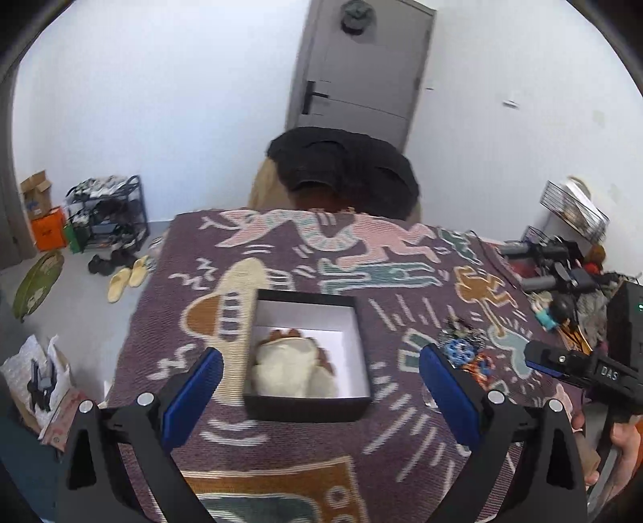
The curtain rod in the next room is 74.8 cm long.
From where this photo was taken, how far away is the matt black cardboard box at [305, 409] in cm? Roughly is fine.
18
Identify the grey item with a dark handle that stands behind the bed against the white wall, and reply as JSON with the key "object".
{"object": "door"}
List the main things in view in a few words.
Bed, open box, door, cap, shoe rack, footwear, bags, wire basket, gripper jaws
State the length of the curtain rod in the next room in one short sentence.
The curtain rod in the next room is 74.8 cm long.
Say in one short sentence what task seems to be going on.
The gripper seems to be putting a soft item into an open box or taking it out.
